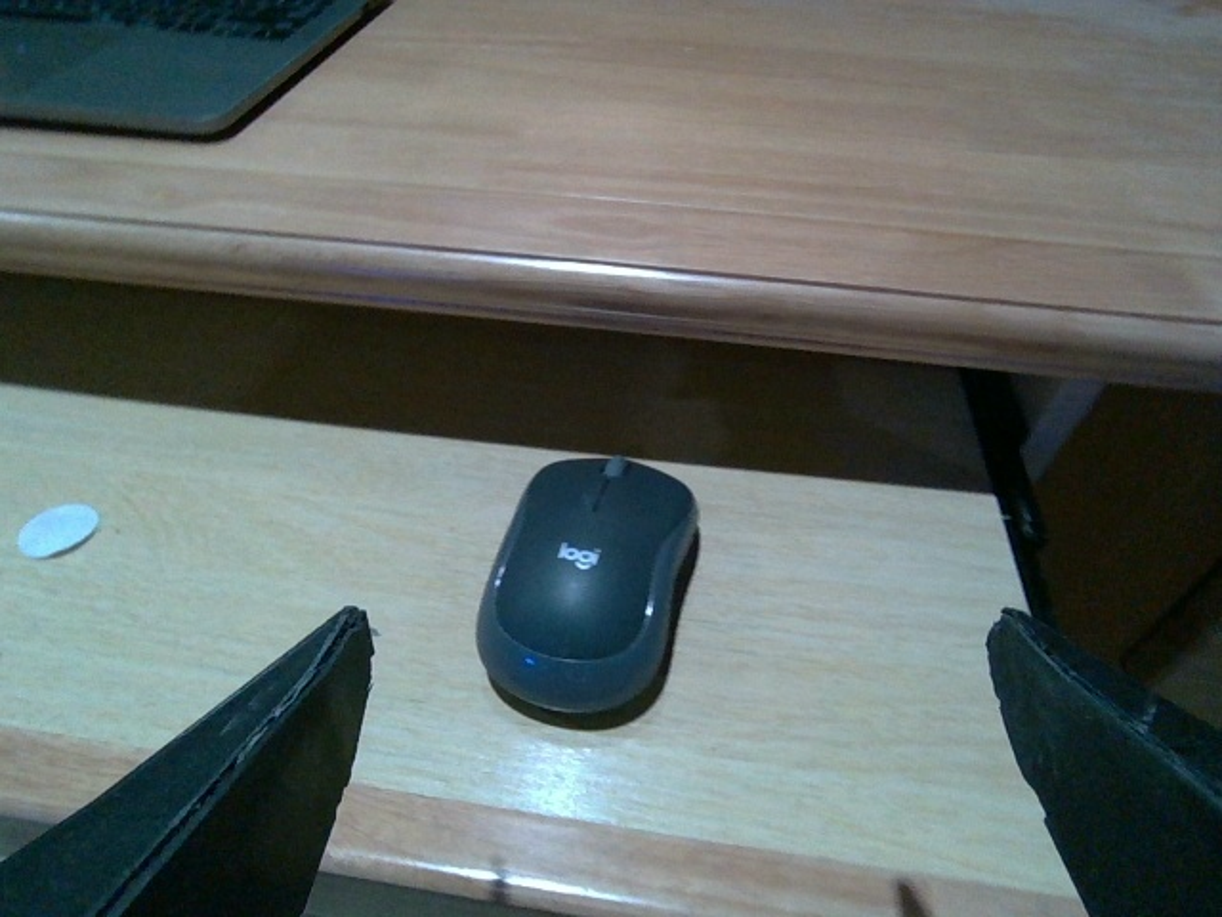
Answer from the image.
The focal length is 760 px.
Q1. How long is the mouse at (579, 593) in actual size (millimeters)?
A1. 80 millimeters end to end.

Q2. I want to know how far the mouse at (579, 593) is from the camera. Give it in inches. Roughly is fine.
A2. Around 8 inches.

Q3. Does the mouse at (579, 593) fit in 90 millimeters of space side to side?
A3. yes

